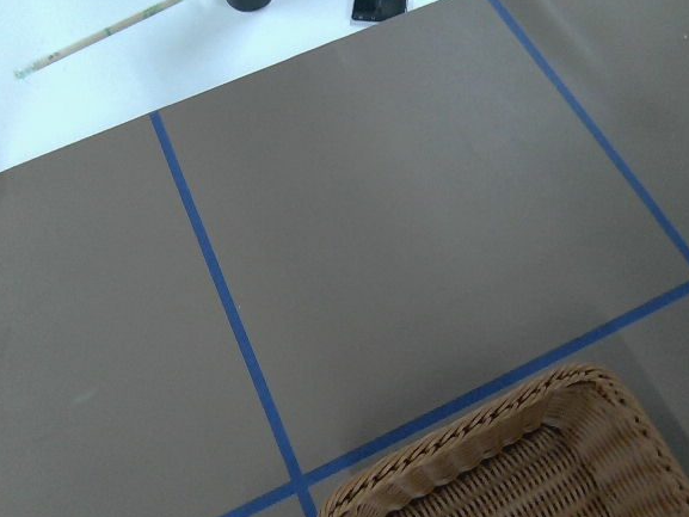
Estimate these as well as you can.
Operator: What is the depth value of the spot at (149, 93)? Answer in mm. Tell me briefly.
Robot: The depth of the spot at (149, 93) is 774 mm.
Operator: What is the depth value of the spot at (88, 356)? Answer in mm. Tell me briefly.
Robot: The depth of the spot at (88, 356) is 508 mm.
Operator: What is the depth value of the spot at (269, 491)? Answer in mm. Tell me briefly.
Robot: The depth of the spot at (269, 491) is 458 mm.
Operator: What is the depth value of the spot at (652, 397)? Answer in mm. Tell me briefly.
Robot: The depth of the spot at (652, 397) is 491 mm.
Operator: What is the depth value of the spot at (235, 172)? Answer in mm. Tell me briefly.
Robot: The depth of the spot at (235, 172) is 597 mm.
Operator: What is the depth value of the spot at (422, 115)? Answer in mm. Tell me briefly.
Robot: The depth of the spot at (422, 115) is 631 mm.
